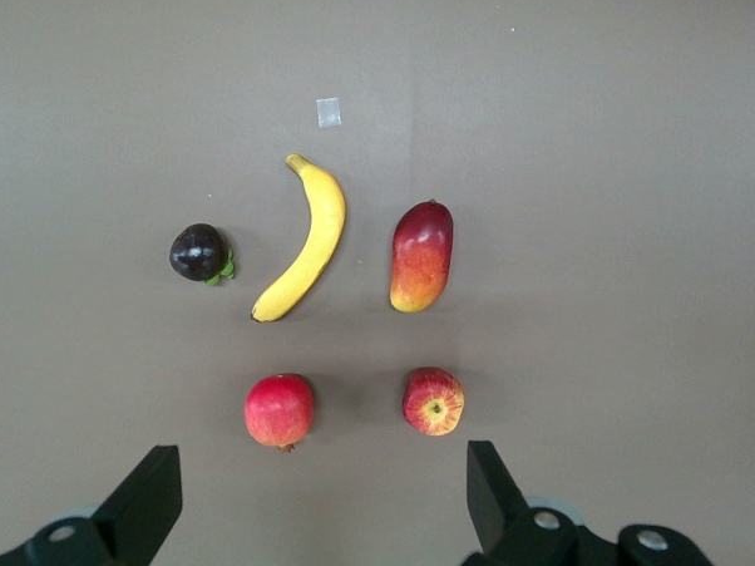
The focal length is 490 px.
How much reach is still needed along the approach axis to get level with the pomegranate at (280, 403) (centimeters)? 34.8
How much up-down offset separates the banana at (324, 195) from the TCP's approach line in the tool frame (centimeters)? Count up as positive. 11.0
Relative to my gripper, is the pomegranate at (280, 403) on the left or the right? left
Forward distance along the approach axis, fingertips to the banana at (324, 195) (centimeters)? 36.2
Right or left: which way to slide the gripper toward the apple at (433, 403)? right
What's the along-axis gap between the gripper tips and the apple at (433, 403) (centimeters)? 34.5
How far does the banana at (324, 195) sit to either side of the jaws (centimeters)? Count right as positive. -2.6
